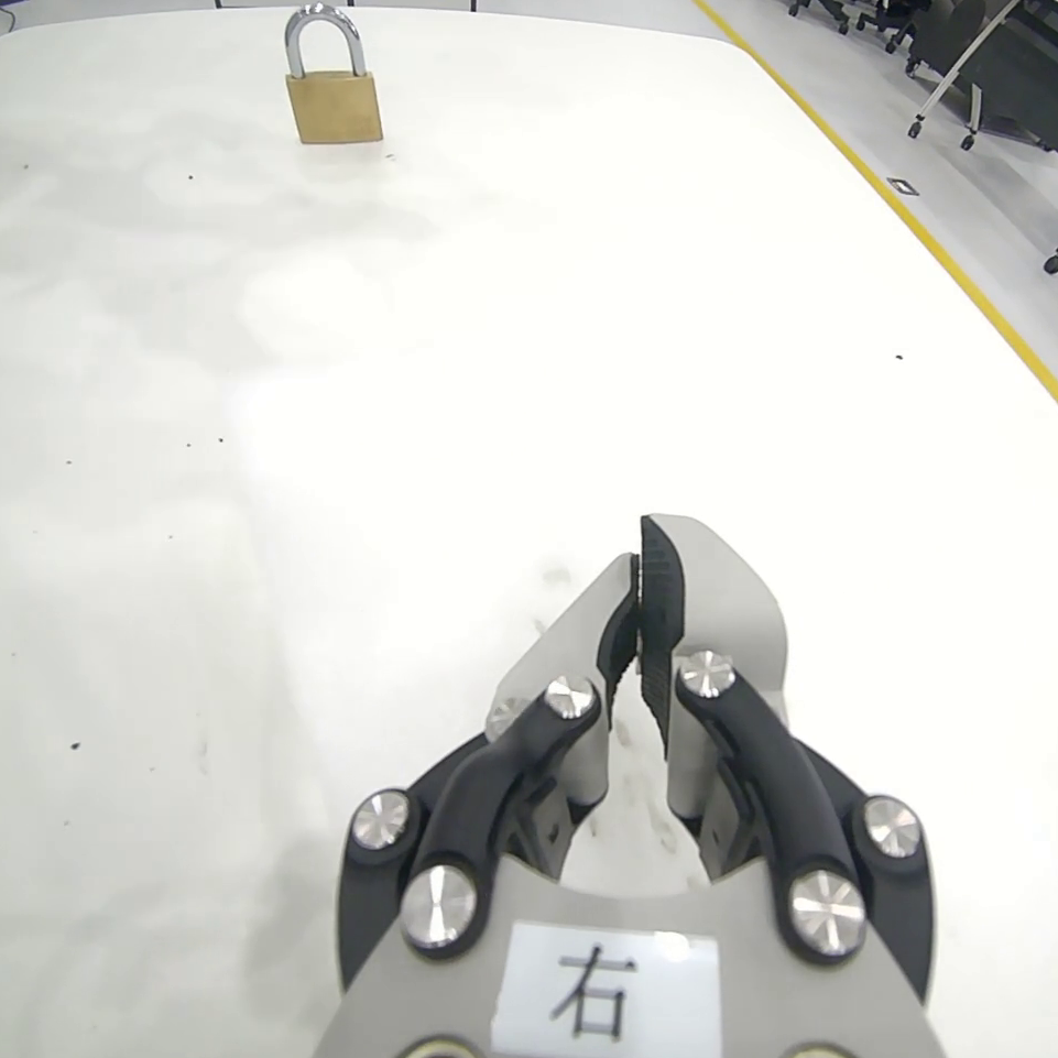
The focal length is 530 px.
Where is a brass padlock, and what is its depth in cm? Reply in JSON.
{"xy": [333, 106], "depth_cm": 27.3}
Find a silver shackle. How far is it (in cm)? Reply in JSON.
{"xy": [294, 37], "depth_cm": 24.2}
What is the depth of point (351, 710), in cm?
15.5
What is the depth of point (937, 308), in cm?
31.5
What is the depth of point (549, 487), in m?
0.20
